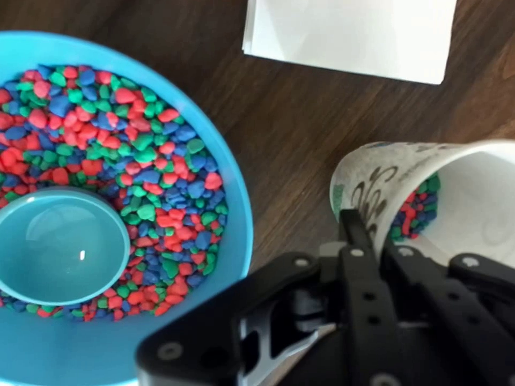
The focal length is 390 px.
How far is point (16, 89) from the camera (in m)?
0.188
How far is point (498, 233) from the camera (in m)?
0.182
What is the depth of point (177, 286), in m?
0.228
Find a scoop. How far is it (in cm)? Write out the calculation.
Position in the image: (57, 246)
Opposite edges: (34, 192), (34, 303)
Span in pixels = 303 - 192 = 111 px
Real span ~ 5.5 cm
Depth = focal length * real span / span in pixels = 390 * 5.5 / 111 = 19.3 cm
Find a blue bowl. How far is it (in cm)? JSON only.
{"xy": [57, 346], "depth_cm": 21.3}
